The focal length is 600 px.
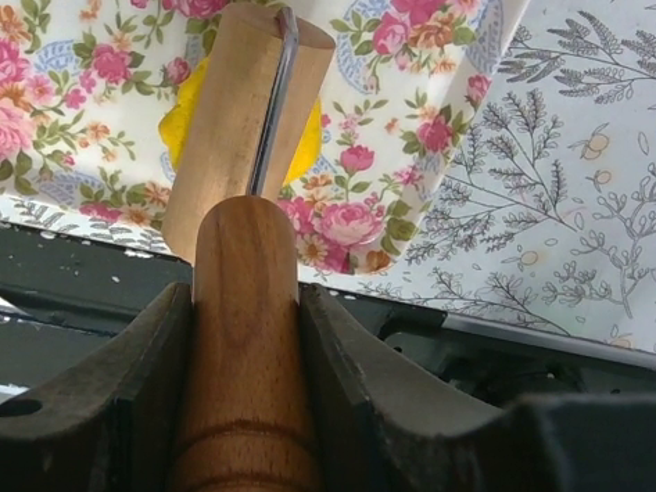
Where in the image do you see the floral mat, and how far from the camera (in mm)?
(3, 65), 246 mm

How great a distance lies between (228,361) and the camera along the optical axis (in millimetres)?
115

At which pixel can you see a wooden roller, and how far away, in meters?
(232, 126), 0.202 meters

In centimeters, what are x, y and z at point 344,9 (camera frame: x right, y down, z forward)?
(0.6, -9.9, 25.0)

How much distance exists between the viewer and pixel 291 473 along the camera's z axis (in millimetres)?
98

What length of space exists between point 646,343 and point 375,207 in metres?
0.196

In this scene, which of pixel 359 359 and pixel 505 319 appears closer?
pixel 359 359

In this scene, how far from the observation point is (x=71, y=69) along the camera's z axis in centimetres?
25.0

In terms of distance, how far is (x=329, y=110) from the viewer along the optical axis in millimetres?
275

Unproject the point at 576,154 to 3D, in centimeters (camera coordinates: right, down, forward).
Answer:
(11.8, -4.5, 30.5)

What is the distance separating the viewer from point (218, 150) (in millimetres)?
207

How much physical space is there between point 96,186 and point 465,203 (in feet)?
0.610

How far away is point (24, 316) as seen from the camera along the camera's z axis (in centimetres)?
32.6

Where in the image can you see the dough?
[180,119]

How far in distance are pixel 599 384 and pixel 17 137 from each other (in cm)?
35.4

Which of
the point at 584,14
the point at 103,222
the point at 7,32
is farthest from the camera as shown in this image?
the point at 103,222

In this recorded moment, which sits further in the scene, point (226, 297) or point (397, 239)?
point (397, 239)

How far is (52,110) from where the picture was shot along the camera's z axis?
0.260 meters

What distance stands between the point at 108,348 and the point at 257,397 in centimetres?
2.8

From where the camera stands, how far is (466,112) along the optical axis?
0.270m
